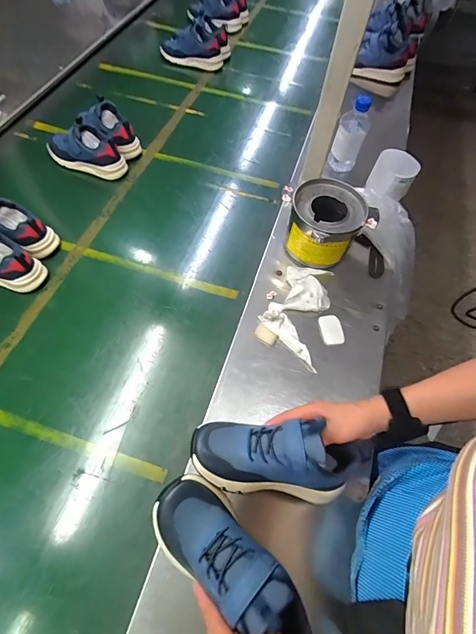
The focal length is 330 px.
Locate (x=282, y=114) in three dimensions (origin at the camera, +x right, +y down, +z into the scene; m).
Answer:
(0.132, -0.596, 0.972)

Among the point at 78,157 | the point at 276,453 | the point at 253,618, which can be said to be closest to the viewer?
the point at 253,618

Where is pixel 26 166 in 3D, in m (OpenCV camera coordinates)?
(-0.577, -0.410, 0.900)

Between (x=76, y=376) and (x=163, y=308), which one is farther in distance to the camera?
(x=163, y=308)

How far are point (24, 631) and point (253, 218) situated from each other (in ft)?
2.524

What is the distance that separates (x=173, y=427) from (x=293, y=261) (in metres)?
0.398

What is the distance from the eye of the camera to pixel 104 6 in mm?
1410

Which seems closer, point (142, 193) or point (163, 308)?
point (163, 308)

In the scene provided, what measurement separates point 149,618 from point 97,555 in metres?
0.104

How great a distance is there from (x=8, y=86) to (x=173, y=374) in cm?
102.6

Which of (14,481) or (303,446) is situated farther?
(14,481)

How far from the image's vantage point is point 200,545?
13.29 inches

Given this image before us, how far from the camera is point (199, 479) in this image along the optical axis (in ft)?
1.246

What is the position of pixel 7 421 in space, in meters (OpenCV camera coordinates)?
(-0.368, 0.167, 0.527)

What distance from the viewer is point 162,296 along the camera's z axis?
652 millimetres

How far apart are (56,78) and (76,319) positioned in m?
0.809

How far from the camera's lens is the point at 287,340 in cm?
59.0

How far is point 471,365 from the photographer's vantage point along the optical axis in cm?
36.6

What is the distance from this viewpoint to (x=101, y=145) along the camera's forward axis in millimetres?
736

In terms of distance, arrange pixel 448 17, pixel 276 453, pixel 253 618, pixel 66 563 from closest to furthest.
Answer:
pixel 253 618 → pixel 276 453 → pixel 66 563 → pixel 448 17

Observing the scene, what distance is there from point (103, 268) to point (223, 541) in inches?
21.25

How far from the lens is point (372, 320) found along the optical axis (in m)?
0.631

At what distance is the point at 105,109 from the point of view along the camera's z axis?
0.793 metres
